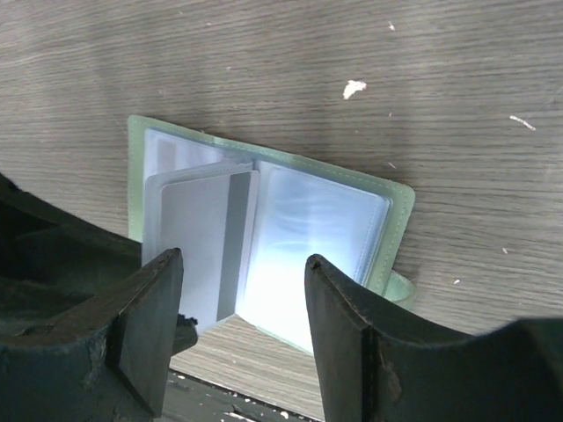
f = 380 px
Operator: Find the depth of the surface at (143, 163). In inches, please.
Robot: 8.9 in.
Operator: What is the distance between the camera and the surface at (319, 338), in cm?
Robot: 11.7 cm.
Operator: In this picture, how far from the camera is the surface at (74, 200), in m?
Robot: 0.264 m.
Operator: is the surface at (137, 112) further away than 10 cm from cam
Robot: Yes.
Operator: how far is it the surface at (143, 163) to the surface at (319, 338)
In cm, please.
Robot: 16.0 cm.
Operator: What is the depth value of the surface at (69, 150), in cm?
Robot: 25.2 cm.
